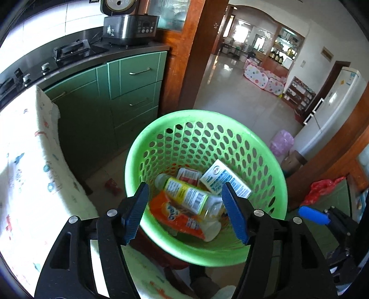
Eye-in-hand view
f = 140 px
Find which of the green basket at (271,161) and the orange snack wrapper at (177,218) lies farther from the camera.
The green basket.
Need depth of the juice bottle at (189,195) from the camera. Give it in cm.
22.9 cm.
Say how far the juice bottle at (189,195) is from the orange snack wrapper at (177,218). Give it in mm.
54 mm.
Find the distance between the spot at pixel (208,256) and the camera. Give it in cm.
12.3 cm.
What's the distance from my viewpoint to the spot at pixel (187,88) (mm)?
958 mm.
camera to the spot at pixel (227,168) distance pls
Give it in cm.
30.0 cm.
